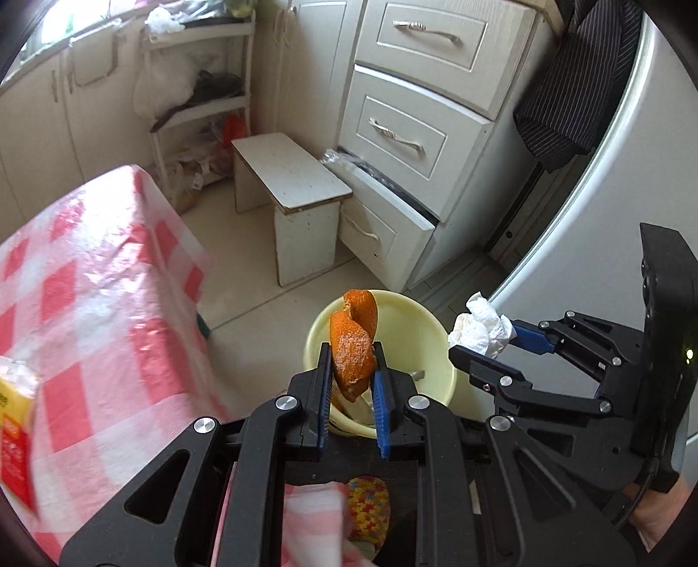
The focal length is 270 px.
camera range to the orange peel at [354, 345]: 0.101 m
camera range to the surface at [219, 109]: 0.666 m
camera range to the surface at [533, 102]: 0.272 m
